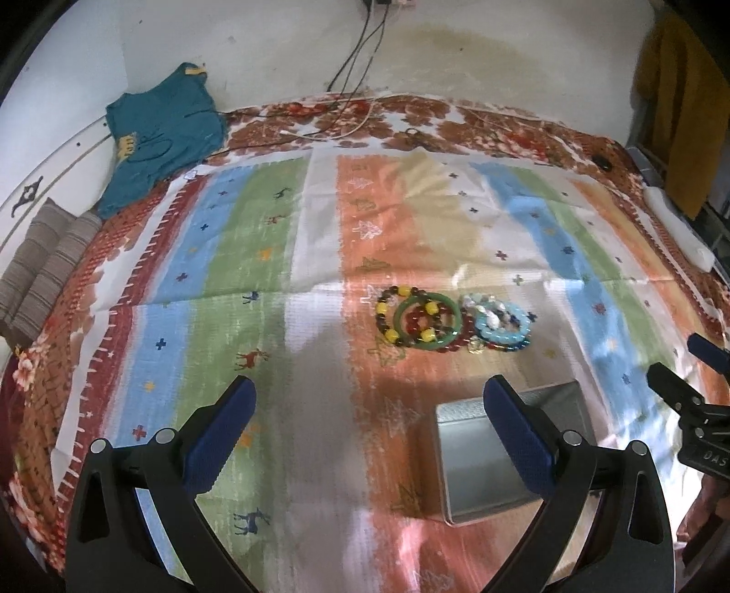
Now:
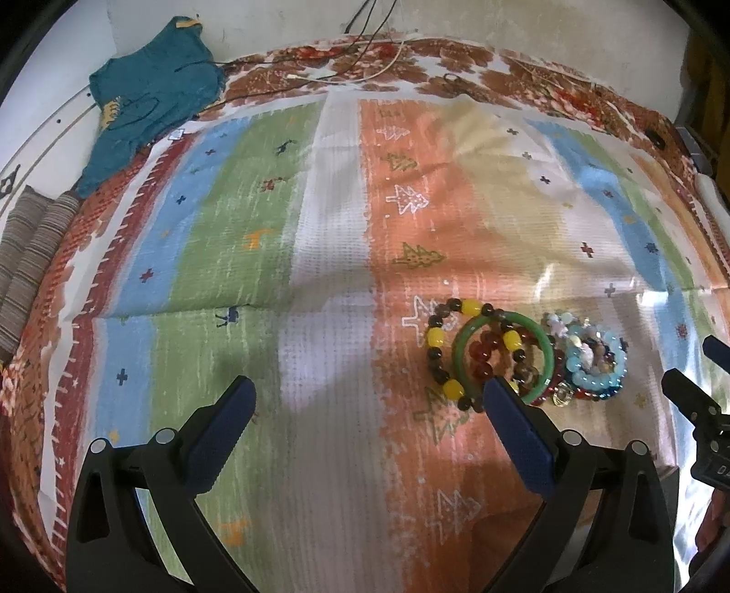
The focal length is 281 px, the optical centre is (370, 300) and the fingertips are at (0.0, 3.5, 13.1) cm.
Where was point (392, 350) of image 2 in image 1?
[354, 316]
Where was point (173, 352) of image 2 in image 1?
[207, 323]
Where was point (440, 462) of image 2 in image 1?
[385, 378]
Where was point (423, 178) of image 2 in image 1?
[379, 215]
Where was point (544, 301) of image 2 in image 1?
[460, 288]
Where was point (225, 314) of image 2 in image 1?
[249, 295]
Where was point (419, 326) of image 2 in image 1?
[372, 303]
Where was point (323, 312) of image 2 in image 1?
[312, 293]
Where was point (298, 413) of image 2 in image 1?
[295, 353]
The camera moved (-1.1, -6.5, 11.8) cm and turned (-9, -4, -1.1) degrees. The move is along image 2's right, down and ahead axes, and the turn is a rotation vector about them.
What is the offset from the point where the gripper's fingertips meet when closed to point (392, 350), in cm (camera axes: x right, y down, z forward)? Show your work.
Match in image 1: (354, 316)
Lens distortion: small
Without the rotation = (354, 316) rotated by (9, 4, 1.1) degrees = (374, 272)
Shift in y = 272 - 350 = -78 px
Pixels from centre = 272 - 300 = -28 px
Depth = (focal length · move down - pixels from centre · move ahead) / shift = (281 · (-6.5) - (-28) · 11.8) / (-78) = (-1826.5 - (-330.4)) / (-78) = -1496.1 / (-78) = 19.2 cm
Right of the camera = (x - centre x) · depth / focal length = (392 - 370) · 19.2 / 281 = 1.5 cm
Down from the camera = (y - centre y) · depth / focal length = (350 - 300) · 19.2 / 281 = 3.4 cm
Offset = (right, down, depth) - fingertips = (1.5, 3.4, 19.2) - (0.0, 3.5, 13.1) = (1.5, -0.1, 6.1) cm
Between the fingers? no
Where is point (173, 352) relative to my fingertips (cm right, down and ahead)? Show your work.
Match in image 1: (207, 323)
Lens distortion: too large to triangulate
Depth ≈ 18.0 cm
Right of the camera ≈ -15.6 cm
Down from the camera ≈ 4.1 cm
Offset = (right, down, depth) - fingertips = (-15.6, 4.1, 18.0) - (0.0, 3.5, 13.1) = (-15.6, 0.6, 4.9) cm
Between the fingers? no
